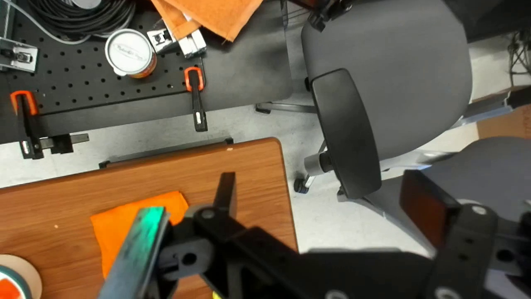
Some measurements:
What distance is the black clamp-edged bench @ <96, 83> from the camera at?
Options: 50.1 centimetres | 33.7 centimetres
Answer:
50.1 centimetres
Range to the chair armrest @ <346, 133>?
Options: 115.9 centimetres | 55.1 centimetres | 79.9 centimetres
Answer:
55.1 centimetres
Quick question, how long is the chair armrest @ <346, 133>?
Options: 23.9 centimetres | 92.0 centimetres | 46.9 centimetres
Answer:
23.9 centimetres
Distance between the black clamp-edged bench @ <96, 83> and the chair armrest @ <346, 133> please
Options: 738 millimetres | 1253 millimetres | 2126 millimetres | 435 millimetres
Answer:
435 millimetres
